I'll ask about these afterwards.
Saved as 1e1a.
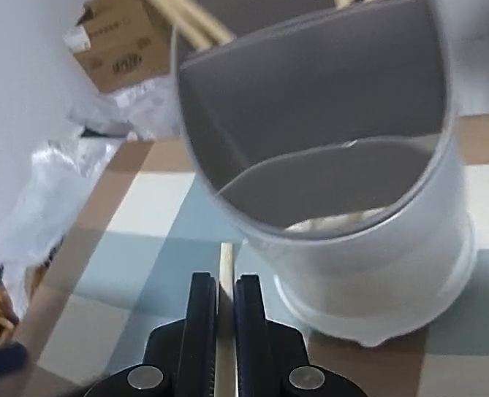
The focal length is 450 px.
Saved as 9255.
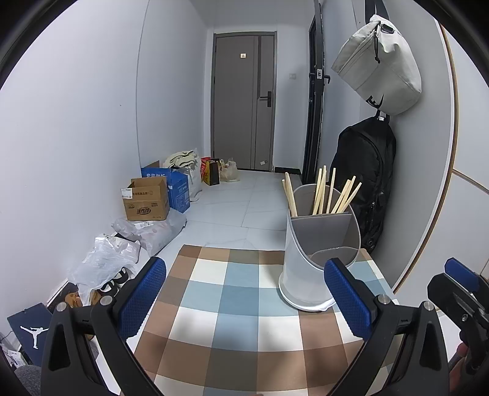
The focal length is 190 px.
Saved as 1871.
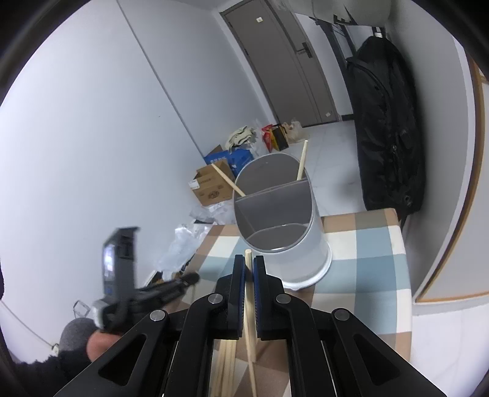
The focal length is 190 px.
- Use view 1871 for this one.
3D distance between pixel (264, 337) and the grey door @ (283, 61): 256.3 cm
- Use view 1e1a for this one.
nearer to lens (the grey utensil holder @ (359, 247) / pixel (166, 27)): The grey utensil holder @ (359, 247)
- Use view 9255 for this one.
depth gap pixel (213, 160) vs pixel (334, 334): 174.1 cm
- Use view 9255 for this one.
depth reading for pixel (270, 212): 148.8 cm
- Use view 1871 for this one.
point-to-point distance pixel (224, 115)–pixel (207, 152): 48.7 cm
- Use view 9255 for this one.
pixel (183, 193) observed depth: 137.1 cm
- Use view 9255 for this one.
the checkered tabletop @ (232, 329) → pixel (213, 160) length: 188.1 cm
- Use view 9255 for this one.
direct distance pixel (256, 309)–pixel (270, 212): 123.8 cm
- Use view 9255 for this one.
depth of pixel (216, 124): 237.6 cm
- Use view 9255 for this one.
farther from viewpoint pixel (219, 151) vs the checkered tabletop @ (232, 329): Pixel (219, 151)
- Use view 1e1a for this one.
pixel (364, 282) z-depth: 17.4 cm
